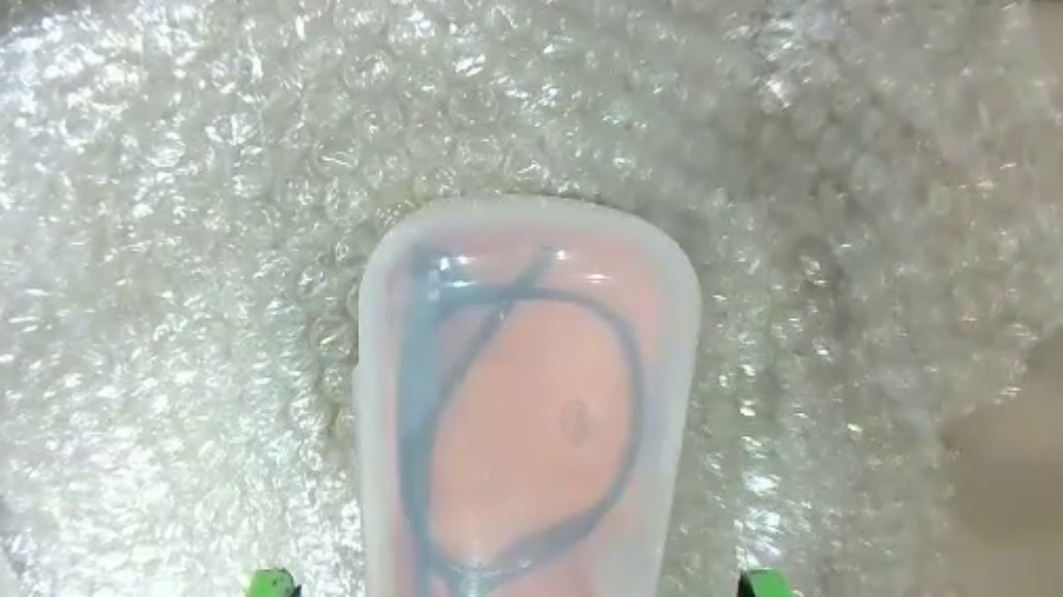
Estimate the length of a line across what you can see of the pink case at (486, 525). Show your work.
Real span ≈ 6.1 cm
Edge pixels: (364, 517), (665, 537)
Span in pixels = √((665 - 364)² + (537 - 517)²) = 302 px
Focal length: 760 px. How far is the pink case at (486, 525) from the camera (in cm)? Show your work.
Depth = focal length · real span / span in pixels = 760 · 6.1 / 302 = 15.4 cm
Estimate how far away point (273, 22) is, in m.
0.12
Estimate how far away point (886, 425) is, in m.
0.14
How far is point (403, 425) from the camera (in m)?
0.14
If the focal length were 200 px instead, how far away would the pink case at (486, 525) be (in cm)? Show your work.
Depth = focal length · real span / span in pixels = 200 · 6.1 / 302 = 4.0 cm
